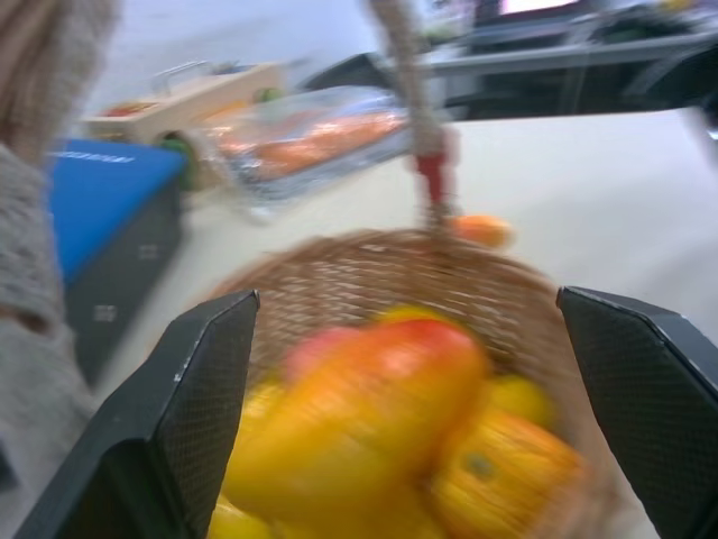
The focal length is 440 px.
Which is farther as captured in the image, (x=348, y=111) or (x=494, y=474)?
(x=348, y=111)

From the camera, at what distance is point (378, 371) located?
6.89 inches

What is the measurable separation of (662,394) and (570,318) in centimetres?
3.2

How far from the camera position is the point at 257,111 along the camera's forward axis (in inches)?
26.41

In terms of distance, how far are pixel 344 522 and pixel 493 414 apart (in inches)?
2.75

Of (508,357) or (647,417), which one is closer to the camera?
(647,417)

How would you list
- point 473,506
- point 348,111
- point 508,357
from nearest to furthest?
point 473,506
point 508,357
point 348,111

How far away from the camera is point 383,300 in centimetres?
28.0

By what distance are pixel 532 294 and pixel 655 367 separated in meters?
0.154

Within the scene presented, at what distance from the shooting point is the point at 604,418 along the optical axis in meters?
0.083

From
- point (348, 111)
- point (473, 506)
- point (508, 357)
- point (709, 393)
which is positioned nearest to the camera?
point (709, 393)

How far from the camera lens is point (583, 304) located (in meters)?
0.093

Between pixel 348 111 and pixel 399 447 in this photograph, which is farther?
pixel 348 111

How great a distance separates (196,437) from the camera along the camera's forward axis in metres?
0.065

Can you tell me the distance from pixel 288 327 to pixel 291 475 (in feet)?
0.391

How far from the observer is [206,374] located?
0.070m

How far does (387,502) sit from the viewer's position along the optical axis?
0.165 meters

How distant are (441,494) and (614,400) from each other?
10.2 cm

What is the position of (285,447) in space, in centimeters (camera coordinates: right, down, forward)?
(-2.6, 6.4, 15.8)

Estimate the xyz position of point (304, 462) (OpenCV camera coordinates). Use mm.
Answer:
(-19, 68, 156)

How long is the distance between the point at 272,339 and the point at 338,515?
12.1cm

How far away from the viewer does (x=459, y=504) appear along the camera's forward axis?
0.515 feet

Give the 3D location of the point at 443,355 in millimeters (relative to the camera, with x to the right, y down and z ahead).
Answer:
(35, 35, 183)
